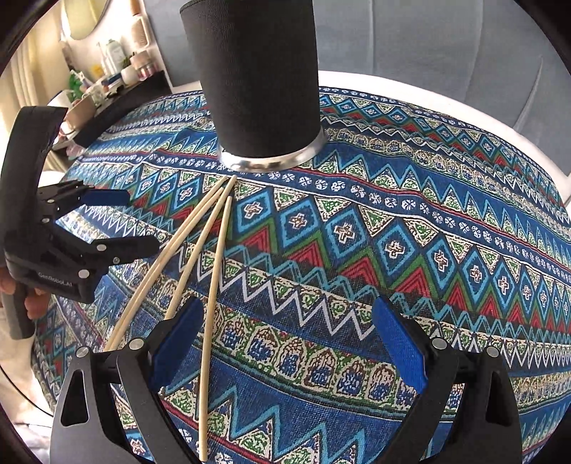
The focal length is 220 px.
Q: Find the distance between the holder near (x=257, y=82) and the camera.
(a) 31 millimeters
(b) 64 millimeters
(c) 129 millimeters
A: c
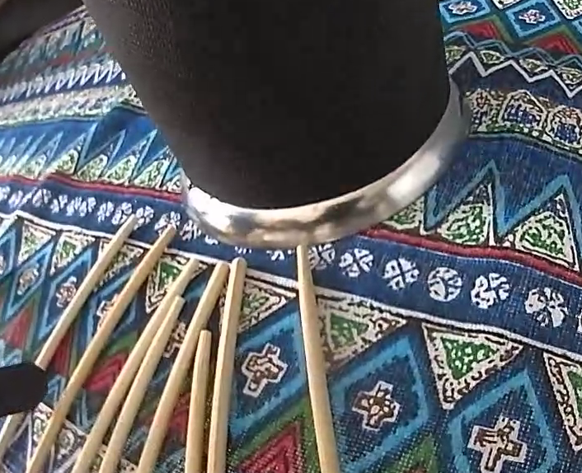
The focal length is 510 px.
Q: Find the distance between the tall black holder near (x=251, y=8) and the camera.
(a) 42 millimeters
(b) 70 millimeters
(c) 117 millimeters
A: c
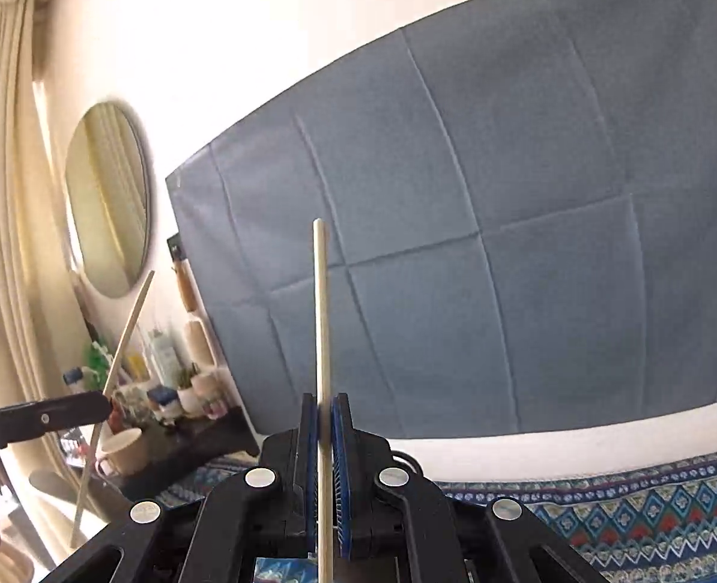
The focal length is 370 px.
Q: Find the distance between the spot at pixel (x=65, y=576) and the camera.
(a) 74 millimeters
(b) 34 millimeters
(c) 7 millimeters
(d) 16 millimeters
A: b
